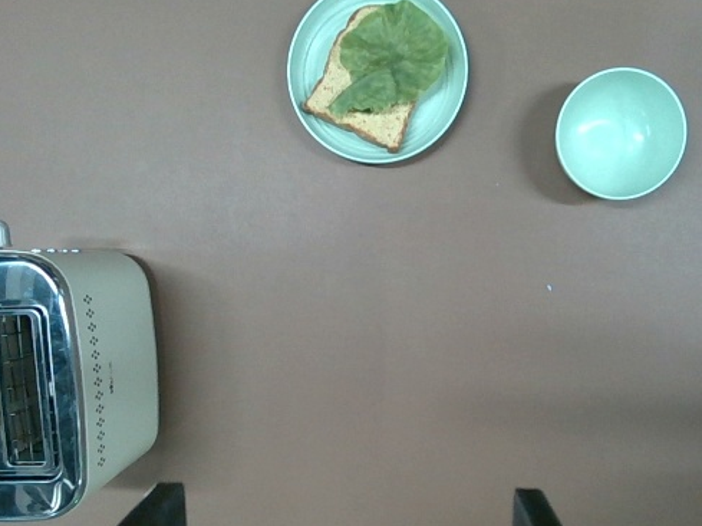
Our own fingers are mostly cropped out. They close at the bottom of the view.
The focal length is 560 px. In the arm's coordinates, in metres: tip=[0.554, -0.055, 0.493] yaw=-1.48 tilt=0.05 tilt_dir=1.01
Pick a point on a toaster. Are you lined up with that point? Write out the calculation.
Toaster: pixel (59, 319)
Going straight down, the gripper lands at: (393, 336)
Offset right in the picture ~ -0.292 m
Offset up in the picture ~ 0.040 m
Picture right, in the arm's axes = (cos(yaw), sin(yaw)) = (cos(-1.48), sin(-1.48)) = (0.091, -0.996)
Picture up, in the arm's axes = (-sin(yaw), cos(yaw)) = (0.996, 0.091)
Move = offset right * picture right + offset up * picture up = -0.292 * (0.091, -0.996) + 0.040 * (0.996, 0.091) = (0.013, 0.294) m
Goal = tip + move = (0.554, -0.055) + (0.013, 0.294) = (0.567, 0.239) m
Distance to move = sqrt(0.013**2 + 0.294**2) = 0.294 m
Lined up (within 0.02 m)? 0.294 >= 0.02, so no
